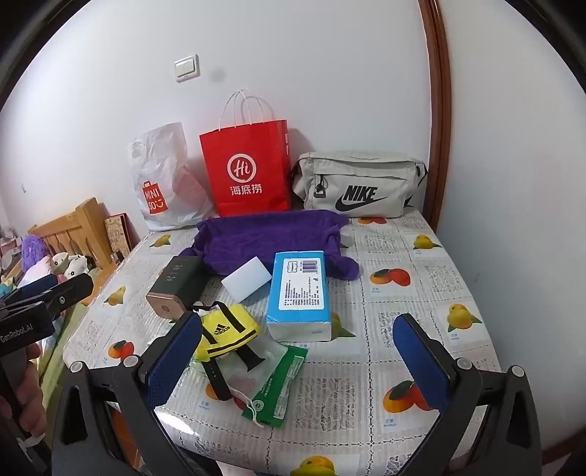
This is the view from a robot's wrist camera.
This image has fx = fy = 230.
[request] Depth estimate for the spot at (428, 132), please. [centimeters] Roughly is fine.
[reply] Roughly 59 cm from the viewpoint.
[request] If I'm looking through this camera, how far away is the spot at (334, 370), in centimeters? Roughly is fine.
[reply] The spot at (334, 370) sits about 28 cm away.
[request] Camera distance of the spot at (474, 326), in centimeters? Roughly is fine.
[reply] The camera is 29 cm from the spot at (474, 326).
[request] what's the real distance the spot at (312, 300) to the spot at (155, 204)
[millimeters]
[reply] Close to 555 mm.
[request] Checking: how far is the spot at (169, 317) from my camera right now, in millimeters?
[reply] Estimated at 365 mm.
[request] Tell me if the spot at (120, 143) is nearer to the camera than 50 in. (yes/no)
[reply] Yes
